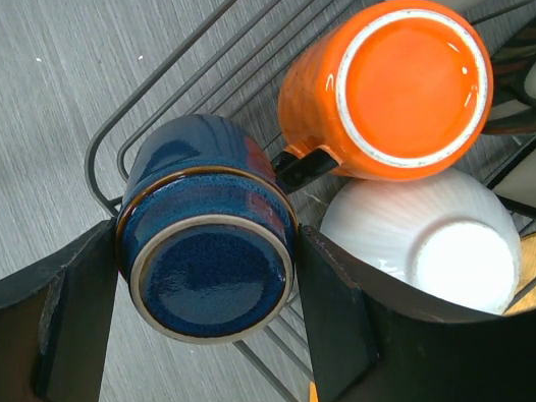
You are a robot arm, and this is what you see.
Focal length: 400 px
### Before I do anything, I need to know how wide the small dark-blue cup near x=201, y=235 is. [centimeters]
The real width of the small dark-blue cup near x=201, y=235 is roughly 5.8 centimeters.

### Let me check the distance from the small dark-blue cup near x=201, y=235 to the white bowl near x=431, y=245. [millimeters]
Measured in 3D, the distance from the small dark-blue cup near x=201, y=235 to the white bowl near x=431, y=245 is 144 millimeters.

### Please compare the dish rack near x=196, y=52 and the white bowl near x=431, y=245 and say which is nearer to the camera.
For the dish rack near x=196, y=52 versus the white bowl near x=431, y=245, closer to the camera is the white bowl.

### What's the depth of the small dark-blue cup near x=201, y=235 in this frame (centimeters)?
In camera coordinates, the small dark-blue cup near x=201, y=235 has a depth of 11.4 centimeters.

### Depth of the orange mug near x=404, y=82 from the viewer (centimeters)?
Along the camera's viewing axis, the orange mug near x=404, y=82 is 17.6 centimeters out.

